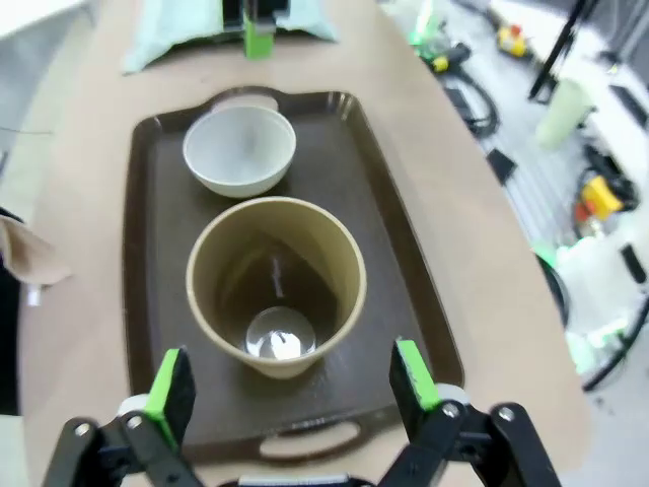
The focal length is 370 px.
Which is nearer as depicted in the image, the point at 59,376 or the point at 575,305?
the point at 59,376

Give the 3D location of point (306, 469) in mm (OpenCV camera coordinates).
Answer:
(-8, 171, 255)

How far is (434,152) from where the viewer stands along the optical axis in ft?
1.484

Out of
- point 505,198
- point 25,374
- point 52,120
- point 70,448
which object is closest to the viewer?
point 70,448

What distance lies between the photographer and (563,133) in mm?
652

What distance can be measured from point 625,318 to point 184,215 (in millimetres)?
620

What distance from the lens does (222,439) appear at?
281 millimetres

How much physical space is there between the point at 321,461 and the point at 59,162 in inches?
18.75

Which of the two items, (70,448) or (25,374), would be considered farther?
(25,374)

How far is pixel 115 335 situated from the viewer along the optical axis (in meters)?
0.315

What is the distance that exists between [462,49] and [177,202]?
777 mm

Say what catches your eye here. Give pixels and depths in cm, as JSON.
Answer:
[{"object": "tan tumbler", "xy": [276, 279], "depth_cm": 28.7}]

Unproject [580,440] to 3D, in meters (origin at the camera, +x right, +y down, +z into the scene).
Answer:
(0.290, 0.208, 0.291)

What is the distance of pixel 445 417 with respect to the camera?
9.2cm

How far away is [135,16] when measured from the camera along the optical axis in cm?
58.5

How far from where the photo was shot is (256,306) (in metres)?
0.320

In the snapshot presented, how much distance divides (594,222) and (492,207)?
0.298 meters

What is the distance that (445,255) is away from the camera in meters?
0.384
